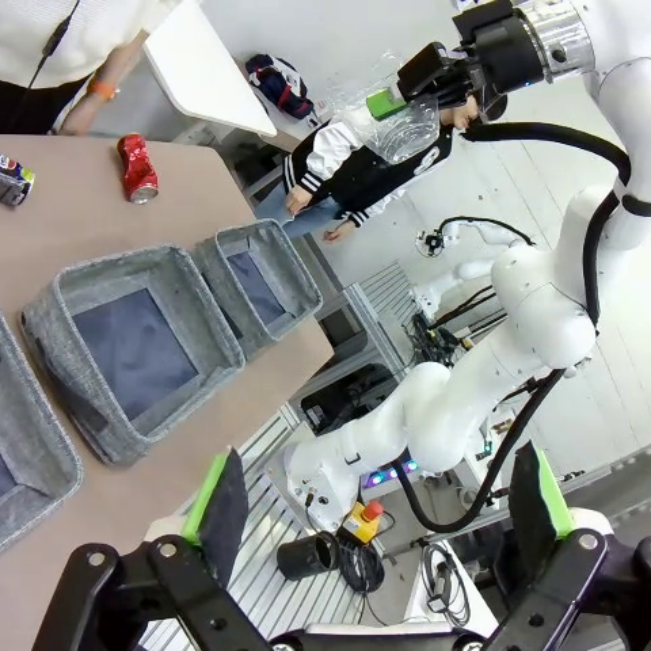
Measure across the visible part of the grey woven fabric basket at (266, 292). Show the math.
True size ≈ 24.1 cm
Edge pixels: (231, 229), (287, 332)
Apparent size = √((287 − 231)² + (332 − 229)²) = 117 px
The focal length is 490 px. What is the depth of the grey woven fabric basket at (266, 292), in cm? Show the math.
Distance from the camera = focal length × true size / apparent size = 490 × 24.1 / 117 = 100.9 cm
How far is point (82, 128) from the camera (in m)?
0.785
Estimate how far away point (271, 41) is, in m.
2.357
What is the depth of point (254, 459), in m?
0.981
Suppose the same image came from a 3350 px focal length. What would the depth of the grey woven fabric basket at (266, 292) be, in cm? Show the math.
Distance from the camera = focal length × true size / apparent size = 3350 × 24.1 / 117 = 690.0 cm
